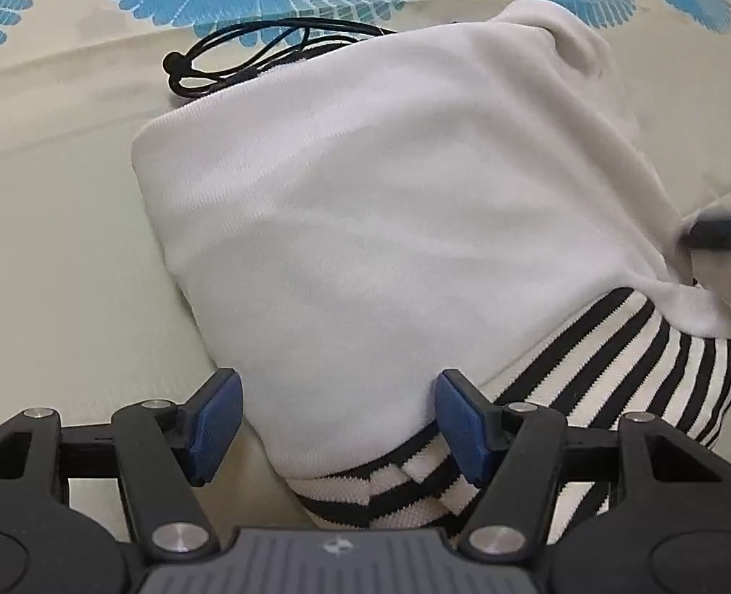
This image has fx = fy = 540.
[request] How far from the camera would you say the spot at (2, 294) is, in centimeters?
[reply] 19.1 cm or so.
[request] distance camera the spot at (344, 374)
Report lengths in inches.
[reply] It's 6.6 in away.
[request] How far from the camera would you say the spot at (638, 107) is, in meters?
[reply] The camera is 0.373 m from the spot at (638, 107).
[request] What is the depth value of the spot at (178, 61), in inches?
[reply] Roughly 10.1 in from the viewpoint.
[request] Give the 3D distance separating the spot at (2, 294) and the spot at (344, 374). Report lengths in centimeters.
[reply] They're about 15.0 cm apart.
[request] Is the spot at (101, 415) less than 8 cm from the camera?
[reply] no
